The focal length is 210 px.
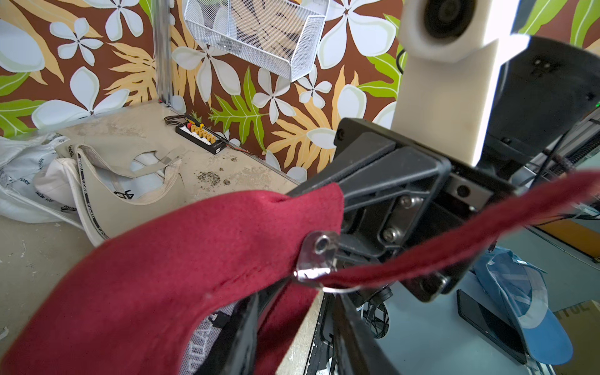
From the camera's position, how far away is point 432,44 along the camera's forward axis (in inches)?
3.44

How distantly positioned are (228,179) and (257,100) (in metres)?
0.250

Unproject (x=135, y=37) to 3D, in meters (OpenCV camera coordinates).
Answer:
(-0.457, -0.389, 0.591)

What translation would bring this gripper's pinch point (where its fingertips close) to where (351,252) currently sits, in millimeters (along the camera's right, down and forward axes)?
(27, -18, 11)

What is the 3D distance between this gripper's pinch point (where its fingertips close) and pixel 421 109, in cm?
11.7

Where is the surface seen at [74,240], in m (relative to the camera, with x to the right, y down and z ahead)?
(-0.372, 0.088, 0.350)

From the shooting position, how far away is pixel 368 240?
118 millimetres

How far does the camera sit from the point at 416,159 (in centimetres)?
10.0

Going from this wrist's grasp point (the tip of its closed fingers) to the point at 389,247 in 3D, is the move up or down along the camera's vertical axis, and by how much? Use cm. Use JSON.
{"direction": "up", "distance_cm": 1.9}

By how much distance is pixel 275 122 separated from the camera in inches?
26.06

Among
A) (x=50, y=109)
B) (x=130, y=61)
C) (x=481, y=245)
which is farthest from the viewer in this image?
(x=130, y=61)

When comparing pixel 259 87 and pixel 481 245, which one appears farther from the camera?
pixel 259 87

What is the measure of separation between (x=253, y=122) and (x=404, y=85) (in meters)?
0.623

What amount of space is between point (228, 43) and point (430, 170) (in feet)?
1.764

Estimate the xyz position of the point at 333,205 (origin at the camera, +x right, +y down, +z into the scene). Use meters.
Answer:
(0.013, 0.007, 0.079)

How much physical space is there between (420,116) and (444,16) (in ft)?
0.159

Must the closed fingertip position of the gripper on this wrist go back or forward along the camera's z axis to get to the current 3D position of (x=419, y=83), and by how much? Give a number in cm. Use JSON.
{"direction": "forward", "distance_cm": 1.8}

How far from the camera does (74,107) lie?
0.537m

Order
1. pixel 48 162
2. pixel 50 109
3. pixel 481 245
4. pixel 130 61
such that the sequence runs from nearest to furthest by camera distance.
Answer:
pixel 481 245 < pixel 48 162 < pixel 50 109 < pixel 130 61

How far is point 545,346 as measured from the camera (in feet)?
1.735

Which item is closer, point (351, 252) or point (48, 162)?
point (351, 252)

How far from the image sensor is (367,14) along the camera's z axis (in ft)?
1.458

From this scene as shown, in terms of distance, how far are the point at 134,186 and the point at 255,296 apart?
0.477m

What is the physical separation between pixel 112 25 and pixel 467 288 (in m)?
1.158

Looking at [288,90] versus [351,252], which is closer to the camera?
[351,252]

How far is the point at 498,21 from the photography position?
0.074 metres

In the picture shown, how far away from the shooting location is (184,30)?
62.4cm
